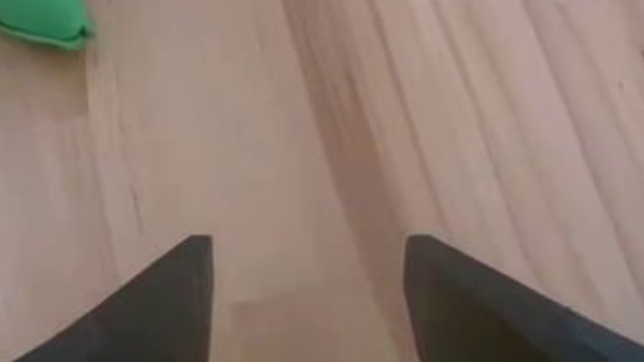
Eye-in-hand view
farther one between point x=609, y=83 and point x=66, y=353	Point x=609, y=83.
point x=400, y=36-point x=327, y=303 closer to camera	Point x=327, y=303.
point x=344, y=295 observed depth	0.29 meters.
